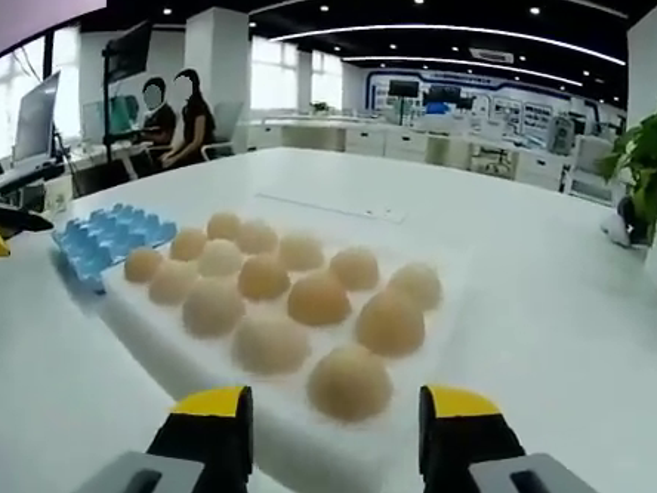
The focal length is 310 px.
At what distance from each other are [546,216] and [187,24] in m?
5.215

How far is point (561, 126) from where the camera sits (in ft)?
7.656

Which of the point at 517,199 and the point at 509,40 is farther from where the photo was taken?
the point at 509,40

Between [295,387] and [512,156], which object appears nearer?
[295,387]

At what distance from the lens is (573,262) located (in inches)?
13.62

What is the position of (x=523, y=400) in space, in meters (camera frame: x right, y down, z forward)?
(0.131, 0.105, 0.162)

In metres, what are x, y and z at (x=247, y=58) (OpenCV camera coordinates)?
(-1.268, -2.917, 4.110)

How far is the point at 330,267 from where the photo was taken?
256mm

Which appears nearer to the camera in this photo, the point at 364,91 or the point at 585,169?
the point at 585,169

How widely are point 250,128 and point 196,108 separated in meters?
1.451

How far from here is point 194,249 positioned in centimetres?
27.7

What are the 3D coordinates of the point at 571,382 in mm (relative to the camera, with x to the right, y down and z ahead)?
(183, 104, 165)

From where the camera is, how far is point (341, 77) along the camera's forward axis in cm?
607.5

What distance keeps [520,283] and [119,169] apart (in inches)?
98.45

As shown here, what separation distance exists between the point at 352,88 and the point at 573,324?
22.650 feet

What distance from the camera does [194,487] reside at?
0.049m

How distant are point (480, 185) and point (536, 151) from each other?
2.008m

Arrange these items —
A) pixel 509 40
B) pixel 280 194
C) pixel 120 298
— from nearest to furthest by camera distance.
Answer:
pixel 120 298, pixel 280 194, pixel 509 40

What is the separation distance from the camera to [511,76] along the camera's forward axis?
196.00 inches

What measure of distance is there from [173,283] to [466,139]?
2.929 m

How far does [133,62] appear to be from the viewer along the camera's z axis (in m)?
1.369

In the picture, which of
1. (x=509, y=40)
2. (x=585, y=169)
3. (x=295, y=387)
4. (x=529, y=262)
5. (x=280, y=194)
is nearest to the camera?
(x=295, y=387)

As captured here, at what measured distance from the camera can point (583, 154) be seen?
75.56 inches
